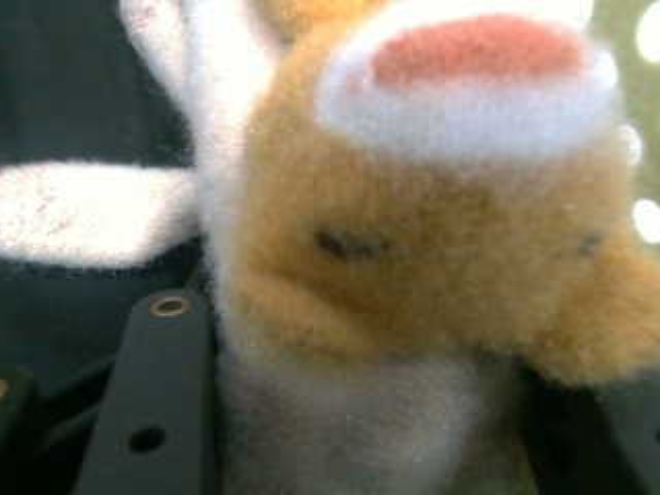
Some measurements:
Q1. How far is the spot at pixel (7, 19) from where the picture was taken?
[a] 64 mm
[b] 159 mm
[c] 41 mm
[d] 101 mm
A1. [d]

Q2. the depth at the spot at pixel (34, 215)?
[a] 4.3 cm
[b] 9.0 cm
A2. [b]

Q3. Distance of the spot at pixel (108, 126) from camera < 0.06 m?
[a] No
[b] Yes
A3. [a]

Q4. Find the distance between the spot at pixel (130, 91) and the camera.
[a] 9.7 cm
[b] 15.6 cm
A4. [a]

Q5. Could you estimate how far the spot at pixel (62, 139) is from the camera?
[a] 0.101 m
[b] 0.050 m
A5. [a]

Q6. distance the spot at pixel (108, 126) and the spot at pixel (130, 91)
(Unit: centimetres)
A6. 1.3 cm

